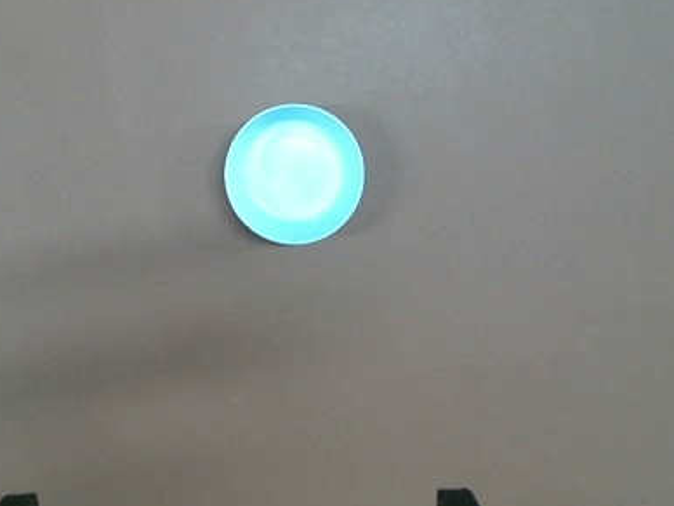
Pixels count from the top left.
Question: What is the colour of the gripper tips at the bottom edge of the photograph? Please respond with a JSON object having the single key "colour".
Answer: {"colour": "black"}

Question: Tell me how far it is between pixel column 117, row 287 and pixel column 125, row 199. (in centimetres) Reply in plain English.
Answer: Approximately 8.6 centimeters.

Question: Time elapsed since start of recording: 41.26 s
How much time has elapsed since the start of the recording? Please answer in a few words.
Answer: 41.26 seconds

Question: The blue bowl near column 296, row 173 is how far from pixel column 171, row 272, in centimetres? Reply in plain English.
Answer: Best guess: 15.1 centimeters.

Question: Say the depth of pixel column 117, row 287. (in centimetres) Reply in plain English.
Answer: Looks like 62.7 centimeters.

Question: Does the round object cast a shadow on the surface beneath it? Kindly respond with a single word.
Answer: Yes

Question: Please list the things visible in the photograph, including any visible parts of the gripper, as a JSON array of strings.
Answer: ["bowl", "flat surface", "gripper fingertips"]

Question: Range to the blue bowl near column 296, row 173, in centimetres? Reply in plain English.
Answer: Around 60.8 centimeters.

